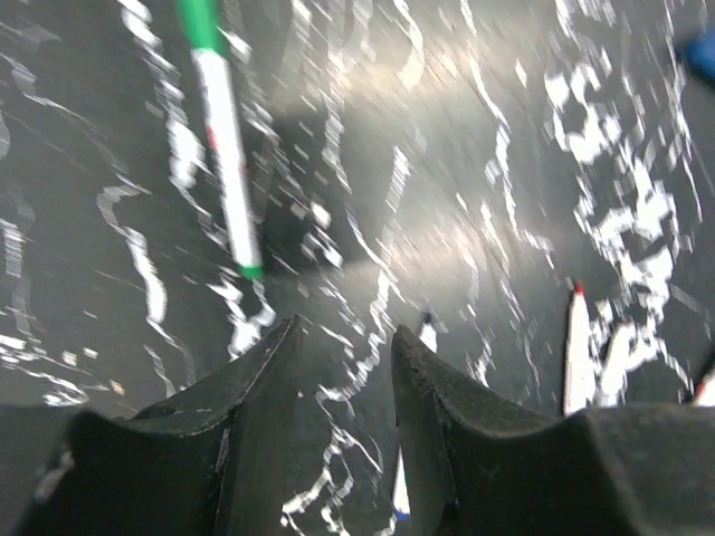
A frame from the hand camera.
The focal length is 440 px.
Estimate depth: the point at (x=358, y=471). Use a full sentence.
The distance from the camera to the point at (x=358, y=471) is 26.6cm.
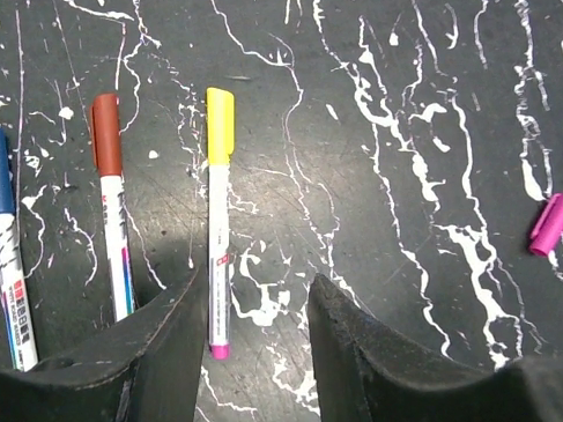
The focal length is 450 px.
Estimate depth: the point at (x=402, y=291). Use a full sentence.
The distance from the camera to the point at (x=402, y=291) is 26.1cm.
